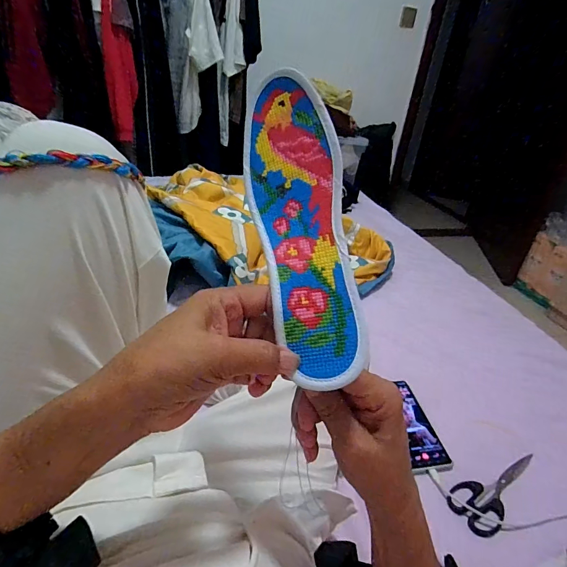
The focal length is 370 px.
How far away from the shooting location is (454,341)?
2.798 feet

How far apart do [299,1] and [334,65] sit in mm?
396

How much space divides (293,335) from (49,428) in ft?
0.481

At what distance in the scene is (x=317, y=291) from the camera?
0.825 ft

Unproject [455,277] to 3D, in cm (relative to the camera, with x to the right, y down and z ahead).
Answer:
(48.7, -1.7, 103.9)

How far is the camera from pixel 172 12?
1570 mm

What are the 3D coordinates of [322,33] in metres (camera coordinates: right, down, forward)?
(0.234, -1.487, 2.180)

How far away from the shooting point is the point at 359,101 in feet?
7.773

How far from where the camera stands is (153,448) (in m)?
0.359

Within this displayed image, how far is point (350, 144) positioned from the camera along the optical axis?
1982 millimetres

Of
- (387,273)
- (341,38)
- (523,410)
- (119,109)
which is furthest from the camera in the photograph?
(341,38)

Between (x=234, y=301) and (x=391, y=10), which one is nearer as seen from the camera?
(x=234, y=301)

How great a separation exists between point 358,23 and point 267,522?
8.347ft

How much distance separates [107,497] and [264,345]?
20.4cm

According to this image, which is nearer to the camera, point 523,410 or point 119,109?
point 523,410

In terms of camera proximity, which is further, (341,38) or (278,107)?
(341,38)

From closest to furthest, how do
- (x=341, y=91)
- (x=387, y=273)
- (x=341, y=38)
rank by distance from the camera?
1. (x=387, y=273)
2. (x=341, y=91)
3. (x=341, y=38)

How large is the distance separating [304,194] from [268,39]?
7.799 ft

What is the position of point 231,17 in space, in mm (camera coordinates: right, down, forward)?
(-218, -1110, 1529)

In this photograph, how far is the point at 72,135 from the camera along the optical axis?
0.320m

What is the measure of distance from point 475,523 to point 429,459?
0.091 meters

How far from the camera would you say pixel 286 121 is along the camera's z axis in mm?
291

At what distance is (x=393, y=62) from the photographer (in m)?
2.198
